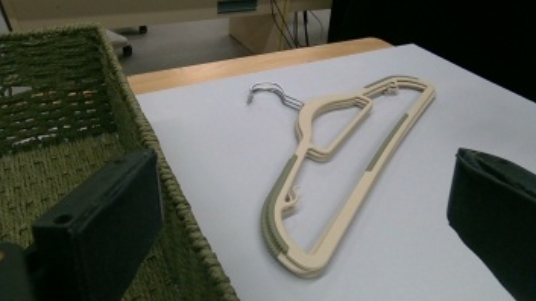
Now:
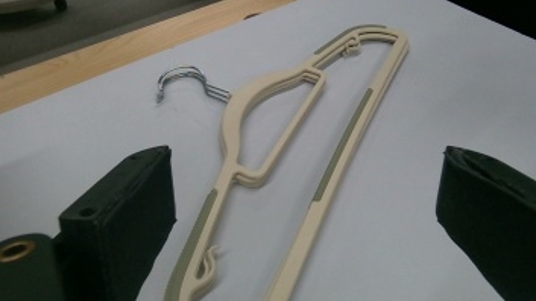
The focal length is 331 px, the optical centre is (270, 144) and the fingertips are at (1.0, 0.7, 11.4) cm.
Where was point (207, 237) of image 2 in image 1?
[291, 181]
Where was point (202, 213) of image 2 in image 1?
[287, 167]
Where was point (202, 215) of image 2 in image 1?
[287, 167]
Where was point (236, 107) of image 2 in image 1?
[308, 111]
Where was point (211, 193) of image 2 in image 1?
[293, 157]
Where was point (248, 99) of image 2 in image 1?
[316, 108]
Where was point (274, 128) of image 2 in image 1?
[334, 129]
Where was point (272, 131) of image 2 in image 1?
[333, 131]
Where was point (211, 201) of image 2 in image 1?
[293, 161]
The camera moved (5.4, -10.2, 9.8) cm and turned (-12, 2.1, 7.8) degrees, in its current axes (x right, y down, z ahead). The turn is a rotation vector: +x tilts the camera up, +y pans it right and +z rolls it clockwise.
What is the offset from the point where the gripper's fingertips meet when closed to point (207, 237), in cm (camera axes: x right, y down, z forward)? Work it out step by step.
Same point in image 1: (291, 181)
Lens distortion: small
Corrected for the turn = (291, 181) rotated by (12, -2.1, -7.8) degrees = (279, 109)
Parallax in y = 109 - 237 = -128 px
Pixels from centre = 109 - 144 = -35 px
Depth = (focal length * move down - pixels from centre * move ahead) / parallax = (331 * (-10.2) - (-35) * 9.8) / (-128) = (-3376.2 - (-343)) / (-128) = -3033.2 / (-128) = 23.7 cm
Right of the camera = (x - centre x) * depth / focal length = (207 - 270) * 23.7 / 331 = -4.5 cm
Down from the camera = (y - centre y) * depth / focal length = (237 - 144) * 23.7 / 331 = 6.7 cm
Offset = (right, down, depth) - fingertips = (-4.5, 6.7, 23.7) - (1.0, 0.7, 11.4) = (-5.5, 6.0, 12.3) cm
Would closing now pinch that exact spot? no
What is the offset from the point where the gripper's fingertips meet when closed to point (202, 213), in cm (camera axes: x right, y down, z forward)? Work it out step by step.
Same point in image 1: (287, 167)
Lens distortion: small
Corrected for the turn = (287, 167) rotated by (12, -2.1, -7.8) degrees = (273, 96)
Parallax in y = 96 - 213 = -117 px
Pixels from centre = 96 - 144 = -48 px
Depth = (focal length * move down - pixels from centre * move ahead) / parallax = (331 * (-10.2) - (-48) * 9.8) / (-117) = (-3376.2 - (-470.4)) / (-117) = -2905.8 / (-117) = 24.8 cm
Right of the camera = (x - centre x) * depth / focal length = (202 - 270) * 24.8 / 331 = -5.1 cm
Down from the camera = (y - centre y) * depth / focal length = (213 - 144) * 24.8 / 331 = 5.2 cm
Offset = (right, down, depth) - fingertips = (-5.1, 5.2, 24.8) - (1.0, 0.7, 11.4) = (-6.1, 4.5, 13.4) cm
Would closing now pinch that exact spot? no
